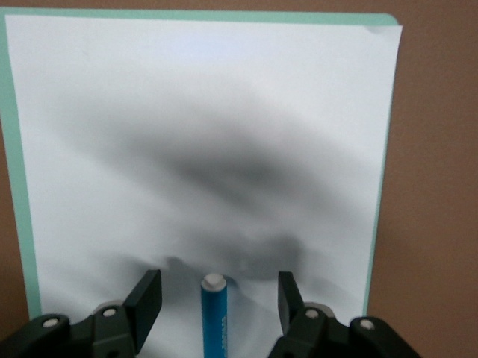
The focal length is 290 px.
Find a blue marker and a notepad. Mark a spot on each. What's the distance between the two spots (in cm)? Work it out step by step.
Blue marker: at (213, 285), depth ≈ 17.3 cm
Notepad: at (190, 145), depth ≈ 16.7 cm
Gap across the image ≈ 8.4 cm
Depth gap = 17.3 - 16.7 = 0.6 cm
Total distance = √(gap across the image² + depth gap²) = √(8.4² + 0.6²) = 8.4 cm
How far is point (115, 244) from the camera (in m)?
0.179
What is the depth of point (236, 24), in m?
0.154
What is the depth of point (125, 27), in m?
0.155
